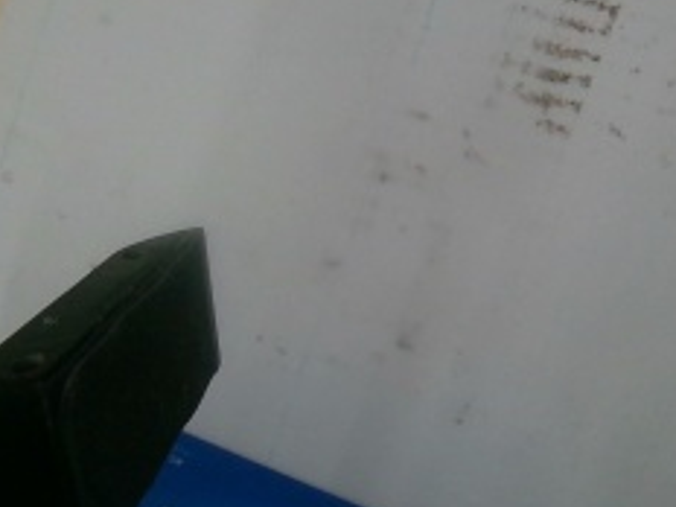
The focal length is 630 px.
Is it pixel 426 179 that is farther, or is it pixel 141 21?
pixel 141 21

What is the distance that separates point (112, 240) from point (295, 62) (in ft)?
0.410

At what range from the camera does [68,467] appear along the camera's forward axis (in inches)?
2.64

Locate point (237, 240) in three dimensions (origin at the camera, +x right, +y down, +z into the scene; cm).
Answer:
(-4.6, -0.7, 30.7)

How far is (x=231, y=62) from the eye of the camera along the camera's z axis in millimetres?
299

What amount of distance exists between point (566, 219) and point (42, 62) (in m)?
0.262

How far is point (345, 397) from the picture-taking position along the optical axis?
300 millimetres

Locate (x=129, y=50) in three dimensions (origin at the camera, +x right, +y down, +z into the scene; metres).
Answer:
(-0.098, -0.097, 0.311)

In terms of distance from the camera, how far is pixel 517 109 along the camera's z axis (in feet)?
0.876

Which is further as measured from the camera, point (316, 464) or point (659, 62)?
point (316, 464)

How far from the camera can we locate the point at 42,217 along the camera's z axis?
332mm

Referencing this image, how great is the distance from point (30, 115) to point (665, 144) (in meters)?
0.300

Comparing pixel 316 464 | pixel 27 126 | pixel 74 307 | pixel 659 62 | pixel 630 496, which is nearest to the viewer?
pixel 74 307

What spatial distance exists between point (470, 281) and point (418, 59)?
10.2 centimetres

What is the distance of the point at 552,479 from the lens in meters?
0.279

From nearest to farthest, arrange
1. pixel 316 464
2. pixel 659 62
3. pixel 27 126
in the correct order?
pixel 659 62
pixel 316 464
pixel 27 126

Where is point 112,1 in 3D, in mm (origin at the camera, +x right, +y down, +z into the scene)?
(-106, -121, 311)

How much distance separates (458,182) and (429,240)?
0.096 ft

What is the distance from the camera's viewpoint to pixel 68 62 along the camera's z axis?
32.0 centimetres

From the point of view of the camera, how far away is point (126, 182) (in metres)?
0.319

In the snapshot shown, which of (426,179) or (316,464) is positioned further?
(316,464)

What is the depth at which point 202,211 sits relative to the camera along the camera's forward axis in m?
0.310
